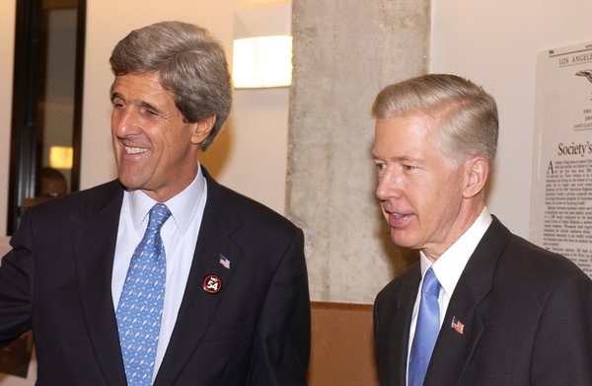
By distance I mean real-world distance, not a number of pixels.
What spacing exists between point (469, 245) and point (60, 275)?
119 centimetres

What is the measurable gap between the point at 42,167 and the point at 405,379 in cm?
420

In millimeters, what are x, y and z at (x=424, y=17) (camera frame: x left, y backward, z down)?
(-567, -3748, -773)

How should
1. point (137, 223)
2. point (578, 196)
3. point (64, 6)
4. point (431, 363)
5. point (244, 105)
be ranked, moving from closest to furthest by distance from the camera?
point (431, 363) → point (137, 223) → point (578, 196) → point (244, 105) → point (64, 6)

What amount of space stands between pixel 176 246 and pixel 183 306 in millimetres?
219

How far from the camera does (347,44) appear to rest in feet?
12.5

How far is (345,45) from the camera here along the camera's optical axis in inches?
150

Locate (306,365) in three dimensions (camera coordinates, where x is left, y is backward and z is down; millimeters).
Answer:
(-33, -2707, 549)

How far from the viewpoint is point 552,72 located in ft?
11.2

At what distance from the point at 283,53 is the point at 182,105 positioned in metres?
2.19

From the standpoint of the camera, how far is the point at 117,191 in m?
2.69

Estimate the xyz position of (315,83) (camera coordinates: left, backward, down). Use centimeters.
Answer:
(-9, -387, -50)

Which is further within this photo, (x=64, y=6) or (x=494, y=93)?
(x=64, y=6)

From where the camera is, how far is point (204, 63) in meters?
2.64

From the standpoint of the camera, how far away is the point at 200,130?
8.91ft

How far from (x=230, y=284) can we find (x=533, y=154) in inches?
60.3

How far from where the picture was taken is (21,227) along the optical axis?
2598 mm

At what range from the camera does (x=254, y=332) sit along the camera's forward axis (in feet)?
8.46

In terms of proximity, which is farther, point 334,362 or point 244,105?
point 244,105

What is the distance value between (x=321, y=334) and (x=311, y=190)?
0.65m

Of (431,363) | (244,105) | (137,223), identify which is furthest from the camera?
(244,105)

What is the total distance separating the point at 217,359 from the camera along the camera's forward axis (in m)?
2.48

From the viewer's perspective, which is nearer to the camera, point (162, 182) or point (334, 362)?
point (162, 182)
